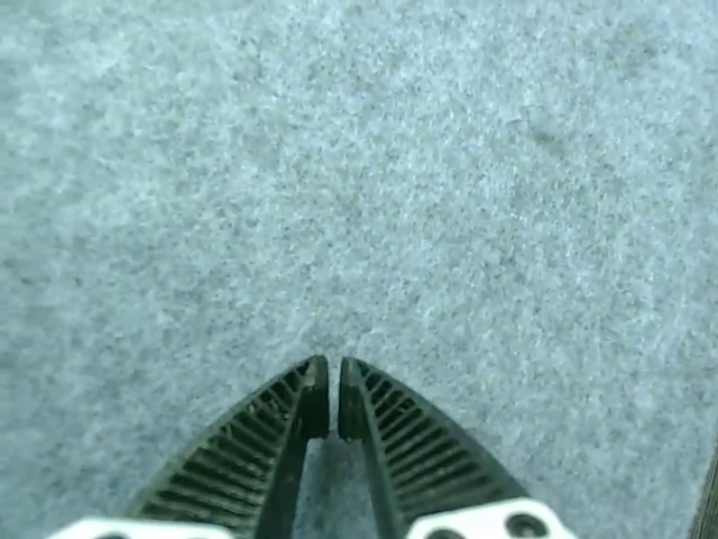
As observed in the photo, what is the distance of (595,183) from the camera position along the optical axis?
179mm

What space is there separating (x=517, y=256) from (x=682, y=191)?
72mm

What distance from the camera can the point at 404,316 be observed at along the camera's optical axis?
0.490 feet

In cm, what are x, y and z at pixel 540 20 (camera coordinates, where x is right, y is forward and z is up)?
(6.3, 18.7, 9.2)

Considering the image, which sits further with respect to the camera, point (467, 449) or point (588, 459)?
point (588, 459)

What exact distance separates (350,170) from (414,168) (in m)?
0.02

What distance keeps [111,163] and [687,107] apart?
20.5cm

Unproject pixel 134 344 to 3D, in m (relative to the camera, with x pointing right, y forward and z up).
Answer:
(-0.064, 0.139, -0.020)

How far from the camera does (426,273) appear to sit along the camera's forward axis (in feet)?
0.50

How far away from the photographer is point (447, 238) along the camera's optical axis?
0.16 metres

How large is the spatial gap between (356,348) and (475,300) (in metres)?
0.04

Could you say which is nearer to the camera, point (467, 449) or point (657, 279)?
point (467, 449)

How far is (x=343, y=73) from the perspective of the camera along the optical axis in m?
0.17

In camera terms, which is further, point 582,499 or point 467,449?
point 582,499

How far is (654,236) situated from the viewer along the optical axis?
0.18 metres

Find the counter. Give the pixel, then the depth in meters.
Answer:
[471, 168], 0.163 meters

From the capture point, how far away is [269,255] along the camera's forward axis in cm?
14.6

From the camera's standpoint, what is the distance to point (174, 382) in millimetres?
135
